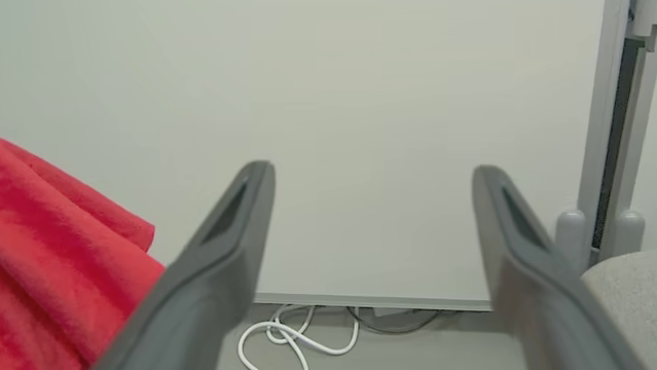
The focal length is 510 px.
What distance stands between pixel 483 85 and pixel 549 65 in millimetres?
86

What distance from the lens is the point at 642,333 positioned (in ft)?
1.11

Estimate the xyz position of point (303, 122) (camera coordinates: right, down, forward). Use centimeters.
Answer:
(-3.5, -8.6, 70.1)

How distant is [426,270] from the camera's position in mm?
774

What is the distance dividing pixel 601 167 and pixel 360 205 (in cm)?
34.3

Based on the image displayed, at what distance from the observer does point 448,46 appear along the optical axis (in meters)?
0.62

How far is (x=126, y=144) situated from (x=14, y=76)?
0.18 m

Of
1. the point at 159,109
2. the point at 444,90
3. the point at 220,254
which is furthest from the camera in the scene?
the point at 159,109

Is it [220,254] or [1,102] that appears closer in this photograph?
[220,254]

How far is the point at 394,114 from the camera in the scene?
2.210 ft

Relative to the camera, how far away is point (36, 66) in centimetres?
73.5

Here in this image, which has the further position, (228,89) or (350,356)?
(350,356)

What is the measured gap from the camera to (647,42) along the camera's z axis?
57.1 cm

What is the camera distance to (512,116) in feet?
2.12

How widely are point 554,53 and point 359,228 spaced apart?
36.8cm

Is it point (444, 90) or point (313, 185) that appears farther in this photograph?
point (313, 185)

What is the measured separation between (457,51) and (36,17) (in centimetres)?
56.7

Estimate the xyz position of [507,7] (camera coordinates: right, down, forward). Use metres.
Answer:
(0.217, -0.217, 0.586)

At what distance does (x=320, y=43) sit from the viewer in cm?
64.9

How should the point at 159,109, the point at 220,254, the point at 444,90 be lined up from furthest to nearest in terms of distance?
1. the point at 159,109
2. the point at 444,90
3. the point at 220,254

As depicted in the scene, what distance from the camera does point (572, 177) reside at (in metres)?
0.67

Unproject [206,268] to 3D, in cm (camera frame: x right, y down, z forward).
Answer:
(-1.8, 1.3, 7.9)

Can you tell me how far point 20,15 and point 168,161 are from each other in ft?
0.91
